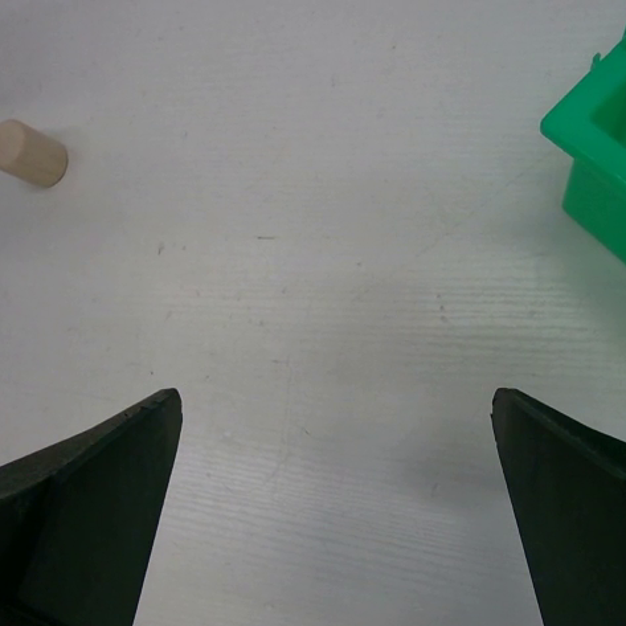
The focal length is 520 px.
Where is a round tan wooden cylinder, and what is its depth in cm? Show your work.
Position in the image: (20, 151)
Edge pixels: (16, 176), (37, 132)
Span in pixels = sqrt((37 - 16)^2 + (176 - 132)^2) = 49 px
Physical span: about 2.7 cm
Depth = focal length * physical span / span in pixels = 520 * 2.7 / 49 = 28.7 cm
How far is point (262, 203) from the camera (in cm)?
26.2
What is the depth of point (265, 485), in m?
0.24
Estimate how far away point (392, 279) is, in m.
0.24
